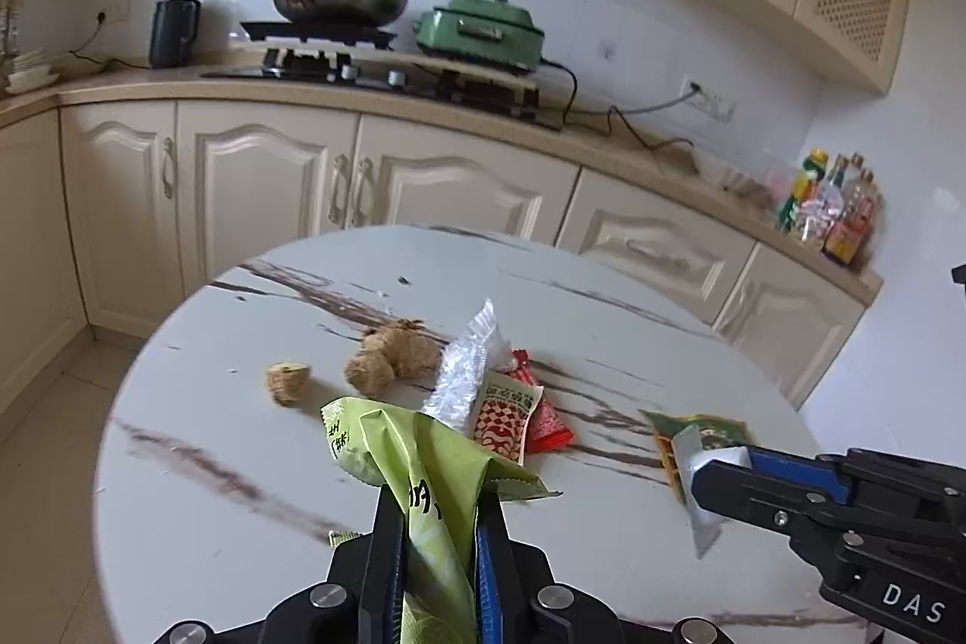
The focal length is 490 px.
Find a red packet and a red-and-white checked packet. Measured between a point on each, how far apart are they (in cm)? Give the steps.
Red packet: at (542, 420), depth ≈ 29.7 cm
Red-and-white checked packet: at (506, 413), depth ≈ 29.2 cm
Offset in the image plane ≈ 2.4 cm
Depth offset = 29.7 - 29.2 = 0.5 cm
Total distance = sqrt(offset in the image plane^2 + depth offset^2) = sqrt(2.4^2 + 0.5^2) = 2.5 cm
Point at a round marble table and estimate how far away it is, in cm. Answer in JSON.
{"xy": [254, 485], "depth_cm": 23.0}
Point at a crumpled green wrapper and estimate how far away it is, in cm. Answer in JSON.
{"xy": [429, 462], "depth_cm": 11.6}
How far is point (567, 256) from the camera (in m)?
0.54
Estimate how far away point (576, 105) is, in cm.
115.7
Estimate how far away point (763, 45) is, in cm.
89.9
